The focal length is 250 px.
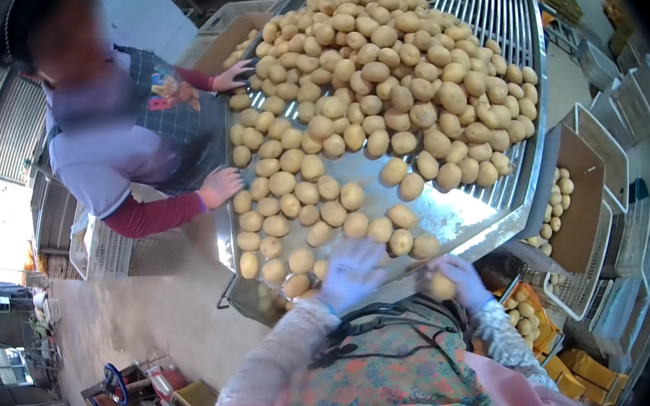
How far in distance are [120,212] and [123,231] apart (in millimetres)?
46

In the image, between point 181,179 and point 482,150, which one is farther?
point 181,179

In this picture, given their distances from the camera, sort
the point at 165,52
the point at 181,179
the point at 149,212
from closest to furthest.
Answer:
the point at 149,212 < the point at 181,179 < the point at 165,52

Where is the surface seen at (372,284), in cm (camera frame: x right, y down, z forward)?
(9.7, 16.4, 48.3)

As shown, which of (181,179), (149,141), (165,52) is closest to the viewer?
(149,141)

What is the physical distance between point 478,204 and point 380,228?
273mm

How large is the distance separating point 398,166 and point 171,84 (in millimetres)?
563

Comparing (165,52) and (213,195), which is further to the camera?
(165,52)

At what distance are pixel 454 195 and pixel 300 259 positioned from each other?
0.42 metres

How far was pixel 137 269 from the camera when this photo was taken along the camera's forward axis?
1.19 metres

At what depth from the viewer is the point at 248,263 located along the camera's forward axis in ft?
2.04

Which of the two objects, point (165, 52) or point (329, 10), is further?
point (165, 52)

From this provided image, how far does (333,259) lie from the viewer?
524 millimetres

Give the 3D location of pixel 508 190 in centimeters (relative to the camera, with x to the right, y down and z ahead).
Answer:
(48.4, -3.7, 52.7)

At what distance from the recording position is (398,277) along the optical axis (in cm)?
52.9

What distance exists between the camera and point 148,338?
149.6 cm

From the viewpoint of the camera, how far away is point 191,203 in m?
0.60

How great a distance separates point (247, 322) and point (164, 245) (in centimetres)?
73.3

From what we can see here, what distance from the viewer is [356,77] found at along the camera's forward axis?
0.57 meters

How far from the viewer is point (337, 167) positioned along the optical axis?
2.138ft

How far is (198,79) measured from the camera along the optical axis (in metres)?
0.67

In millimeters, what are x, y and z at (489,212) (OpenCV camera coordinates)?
(418, 20, 533)

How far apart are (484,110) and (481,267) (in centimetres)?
102.6
